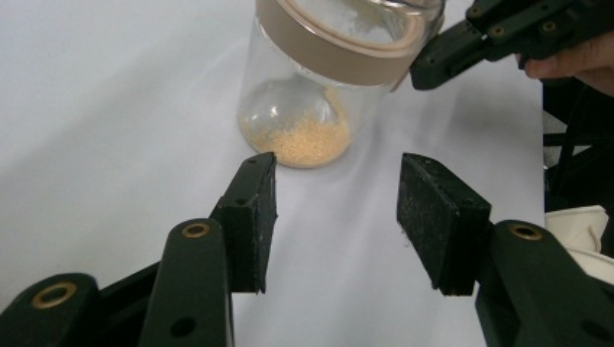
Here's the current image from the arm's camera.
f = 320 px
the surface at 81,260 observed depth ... 0.143 m.
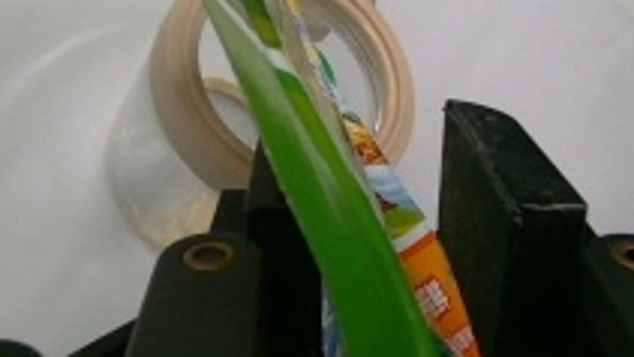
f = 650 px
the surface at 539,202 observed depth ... 0.075 m.
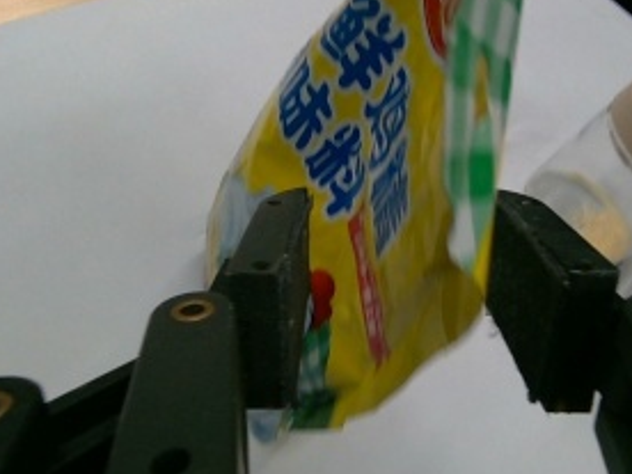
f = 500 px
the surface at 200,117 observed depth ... 0.279 m.
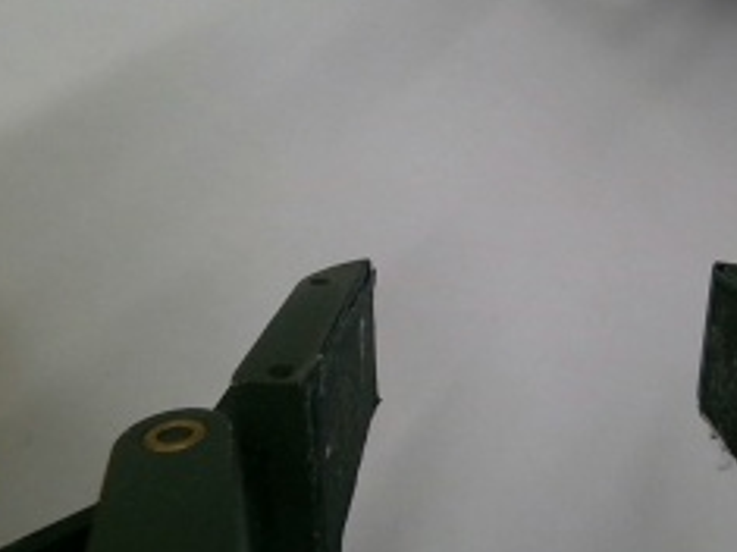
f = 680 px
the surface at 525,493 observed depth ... 0.158 m.
